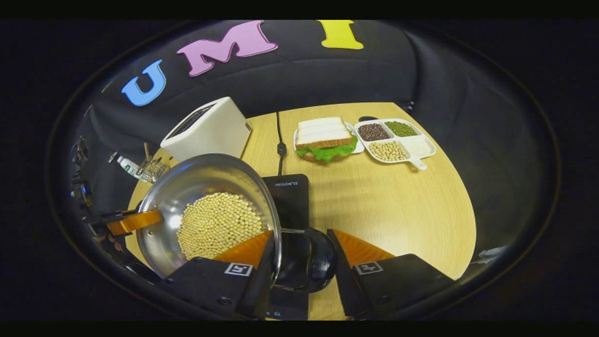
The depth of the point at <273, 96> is 20.8 in.
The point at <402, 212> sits 6.8 in from the camera.
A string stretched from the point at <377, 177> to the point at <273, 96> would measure 20.6 in.
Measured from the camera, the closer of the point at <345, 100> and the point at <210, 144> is the point at <210, 144>.
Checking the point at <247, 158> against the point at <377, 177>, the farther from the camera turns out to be the point at <247, 158>.
